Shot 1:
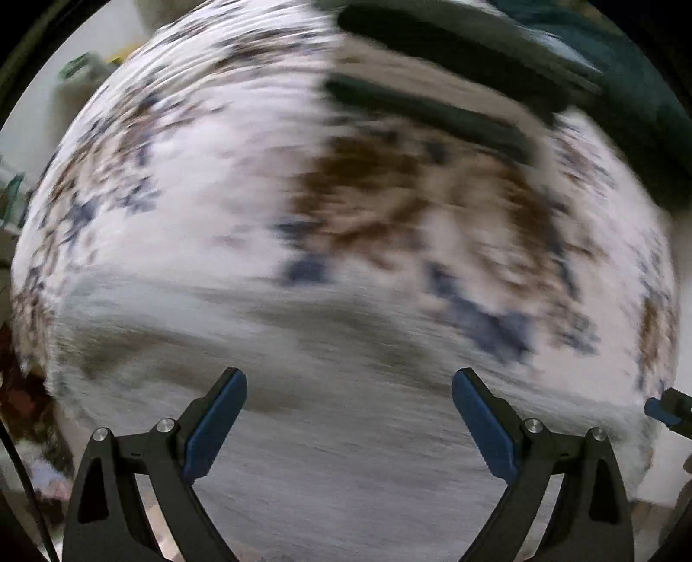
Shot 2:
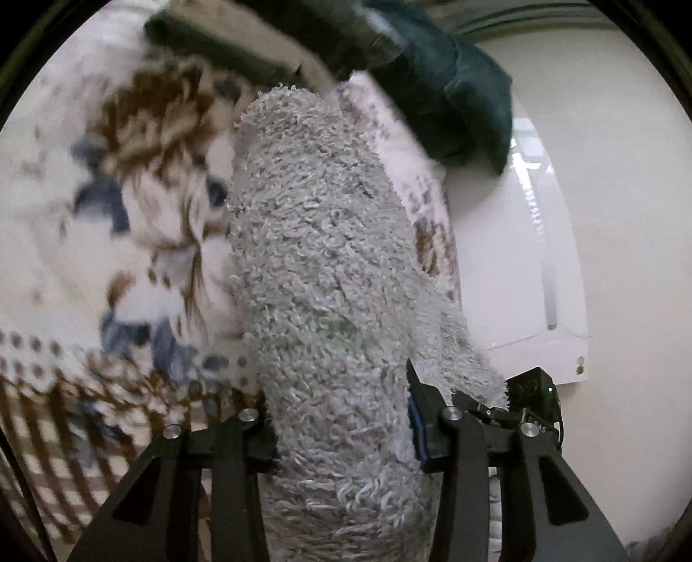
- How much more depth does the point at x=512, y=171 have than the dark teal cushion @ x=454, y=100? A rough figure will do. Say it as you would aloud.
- Twenty-one centimetres.
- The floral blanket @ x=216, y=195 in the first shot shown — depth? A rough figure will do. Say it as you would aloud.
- Twenty-three centimetres.
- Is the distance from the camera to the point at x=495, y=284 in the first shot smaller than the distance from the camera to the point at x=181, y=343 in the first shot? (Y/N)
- N.
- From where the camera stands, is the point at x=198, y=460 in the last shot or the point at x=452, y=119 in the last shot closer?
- The point at x=198, y=460 in the last shot.
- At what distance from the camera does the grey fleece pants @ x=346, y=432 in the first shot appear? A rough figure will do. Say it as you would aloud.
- Nineteen centimetres.
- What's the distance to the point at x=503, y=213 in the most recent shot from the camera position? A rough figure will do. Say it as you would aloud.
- Eighty-two centimetres.
